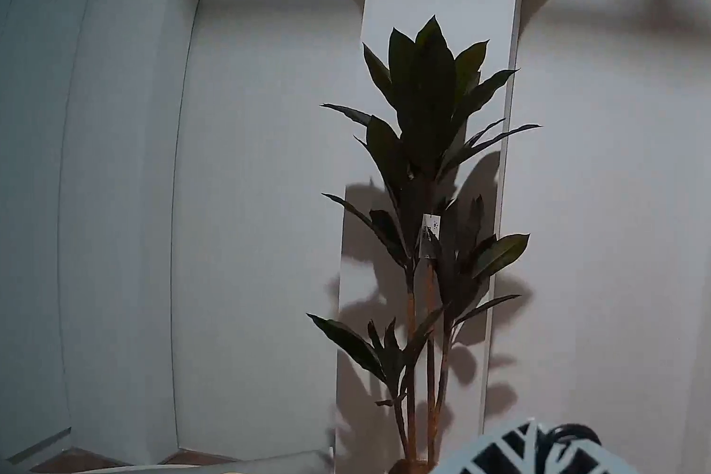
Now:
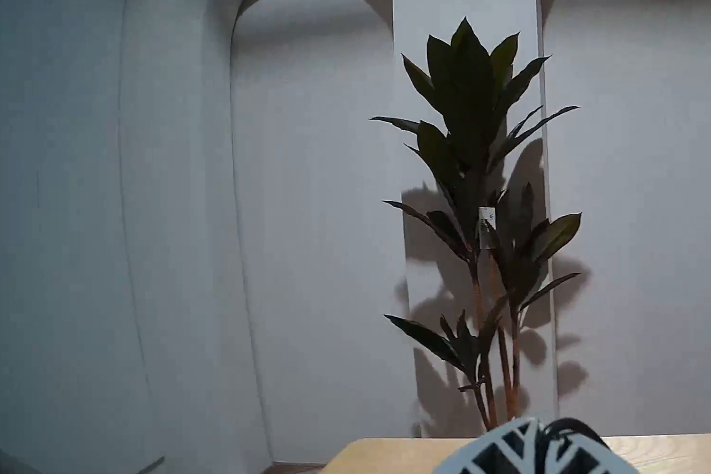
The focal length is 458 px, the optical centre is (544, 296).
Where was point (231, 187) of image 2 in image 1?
[172, 154]
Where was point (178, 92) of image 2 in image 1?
[134, 48]
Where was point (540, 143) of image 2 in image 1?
[498, 156]
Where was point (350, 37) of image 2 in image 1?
[318, 16]
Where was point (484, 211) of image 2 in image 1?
[428, 218]
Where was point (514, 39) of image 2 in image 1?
[482, 46]
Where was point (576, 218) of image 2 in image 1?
[523, 239]
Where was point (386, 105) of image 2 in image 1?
[344, 93]
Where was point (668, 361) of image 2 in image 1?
[601, 393]
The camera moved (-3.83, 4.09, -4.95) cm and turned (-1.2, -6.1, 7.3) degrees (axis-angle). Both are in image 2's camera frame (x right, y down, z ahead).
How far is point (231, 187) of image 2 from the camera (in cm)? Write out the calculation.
In image 1: (172, 154)
Lens distortion: too large to triangulate
Depth by eye ≈ 176.7 cm
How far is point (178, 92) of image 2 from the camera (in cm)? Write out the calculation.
In image 1: (134, 48)
Lens distortion: too large to triangulate
Depth by eye ≈ 154.4 cm
